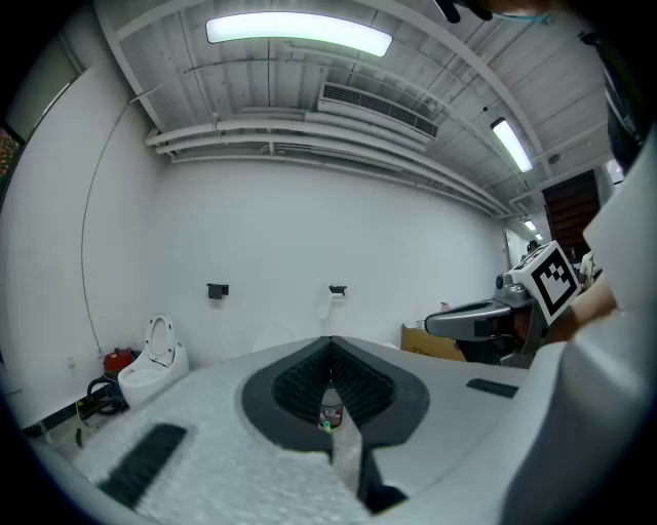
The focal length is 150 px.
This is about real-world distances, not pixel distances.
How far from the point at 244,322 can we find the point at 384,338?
1514mm

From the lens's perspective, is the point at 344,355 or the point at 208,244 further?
the point at 208,244

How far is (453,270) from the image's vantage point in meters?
2.005

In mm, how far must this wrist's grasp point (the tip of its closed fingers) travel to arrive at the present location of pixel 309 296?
1448

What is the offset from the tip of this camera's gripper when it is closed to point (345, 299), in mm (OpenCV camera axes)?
(175, 345, 1479)

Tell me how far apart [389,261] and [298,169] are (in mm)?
1547

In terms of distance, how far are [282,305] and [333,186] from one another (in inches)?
57.00

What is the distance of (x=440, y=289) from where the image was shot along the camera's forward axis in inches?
74.66

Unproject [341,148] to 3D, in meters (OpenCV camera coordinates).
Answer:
(0.143, -1.221, 1.438)

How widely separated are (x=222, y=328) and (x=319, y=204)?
1.654 metres

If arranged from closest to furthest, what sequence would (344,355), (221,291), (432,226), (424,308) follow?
(344,355), (221,291), (424,308), (432,226)

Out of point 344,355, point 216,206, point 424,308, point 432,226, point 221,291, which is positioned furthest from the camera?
point 432,226

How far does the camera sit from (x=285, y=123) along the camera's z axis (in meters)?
1.136

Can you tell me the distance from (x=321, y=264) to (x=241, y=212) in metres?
1.008

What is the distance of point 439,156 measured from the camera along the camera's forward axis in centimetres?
176.7

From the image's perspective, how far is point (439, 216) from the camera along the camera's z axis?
6.837ft

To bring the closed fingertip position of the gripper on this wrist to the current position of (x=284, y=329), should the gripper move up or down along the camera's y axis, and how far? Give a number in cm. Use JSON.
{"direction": "down", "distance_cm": 47.5}

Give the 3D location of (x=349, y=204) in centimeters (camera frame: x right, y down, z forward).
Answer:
(25.4, -67.7, 174.8)

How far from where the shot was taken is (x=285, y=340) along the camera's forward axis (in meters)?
1.096

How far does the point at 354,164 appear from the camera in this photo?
180.2 cm

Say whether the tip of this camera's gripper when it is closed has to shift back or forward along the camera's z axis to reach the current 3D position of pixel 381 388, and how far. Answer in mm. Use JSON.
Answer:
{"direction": "back", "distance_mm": 56}

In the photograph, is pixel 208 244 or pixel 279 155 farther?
pixel 279 155

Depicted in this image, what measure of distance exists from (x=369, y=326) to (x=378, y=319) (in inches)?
5.33

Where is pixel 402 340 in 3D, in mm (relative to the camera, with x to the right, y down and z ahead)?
(894, 945, 1630)

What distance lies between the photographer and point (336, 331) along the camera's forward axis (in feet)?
5.000

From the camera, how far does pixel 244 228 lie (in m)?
1.460

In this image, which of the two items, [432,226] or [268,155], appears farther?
[432,226]
